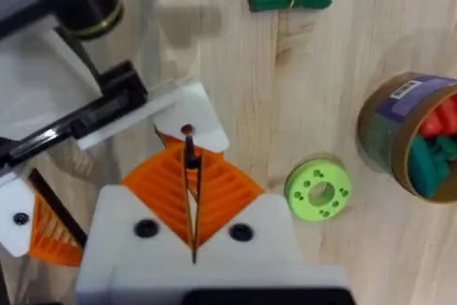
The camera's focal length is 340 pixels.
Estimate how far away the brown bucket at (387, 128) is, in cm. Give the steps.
True size: about 14.8 cm
Edges: (415, 73), (415, 195)
Size in the image = 195 - 73 = 122 px
Depth = focal length * true size / size in the image = 340 * 14.8 / 122 = 41.2 cm
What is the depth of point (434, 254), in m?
0.552
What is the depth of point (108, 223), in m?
0.141
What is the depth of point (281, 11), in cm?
38.6
